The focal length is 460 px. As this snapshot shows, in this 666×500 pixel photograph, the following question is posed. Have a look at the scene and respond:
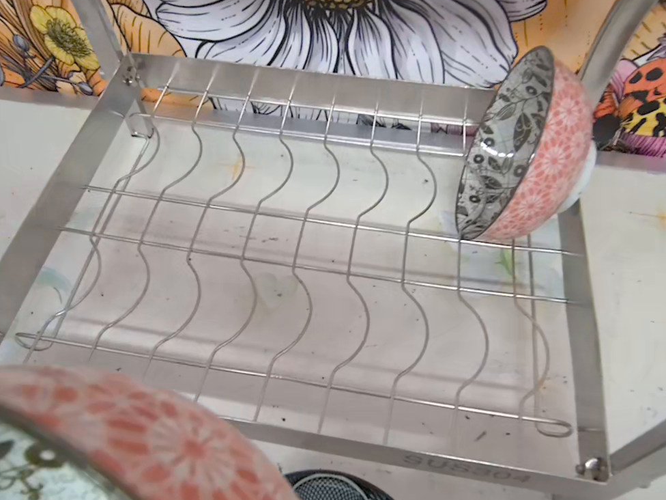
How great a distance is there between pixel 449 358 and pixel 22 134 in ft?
1.49

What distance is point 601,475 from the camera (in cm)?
21.4

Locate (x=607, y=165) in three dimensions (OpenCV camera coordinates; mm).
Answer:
(262, -70, 455)

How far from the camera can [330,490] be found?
0.704 ft

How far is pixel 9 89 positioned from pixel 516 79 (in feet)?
1.74

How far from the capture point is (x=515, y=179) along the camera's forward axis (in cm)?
36.8

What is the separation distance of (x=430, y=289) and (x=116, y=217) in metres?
0.28

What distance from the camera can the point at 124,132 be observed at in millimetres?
475

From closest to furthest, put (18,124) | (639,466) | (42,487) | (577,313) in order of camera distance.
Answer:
(42,487), (639,466), (577,313), (18,124)

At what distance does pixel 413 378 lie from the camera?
1.029 feet

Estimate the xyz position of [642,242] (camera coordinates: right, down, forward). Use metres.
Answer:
(0.257, -0.003, 0.385)

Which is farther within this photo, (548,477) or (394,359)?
(394,359)

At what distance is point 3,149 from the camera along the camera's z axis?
46.5cm

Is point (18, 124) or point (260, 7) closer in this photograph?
point (260, 7)

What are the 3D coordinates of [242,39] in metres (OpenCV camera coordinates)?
(-0.084, -0.175, 0.466)

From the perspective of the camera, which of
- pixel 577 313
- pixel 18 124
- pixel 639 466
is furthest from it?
pixel 18 124

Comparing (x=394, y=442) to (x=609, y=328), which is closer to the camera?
(x=394, y=442)

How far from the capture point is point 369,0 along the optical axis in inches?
16.54

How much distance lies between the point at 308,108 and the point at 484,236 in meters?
0.21

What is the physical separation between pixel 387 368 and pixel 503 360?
84 mm

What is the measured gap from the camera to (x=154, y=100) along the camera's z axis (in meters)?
0.47

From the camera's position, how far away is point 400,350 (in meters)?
0.33

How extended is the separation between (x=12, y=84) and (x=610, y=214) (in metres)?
0.63
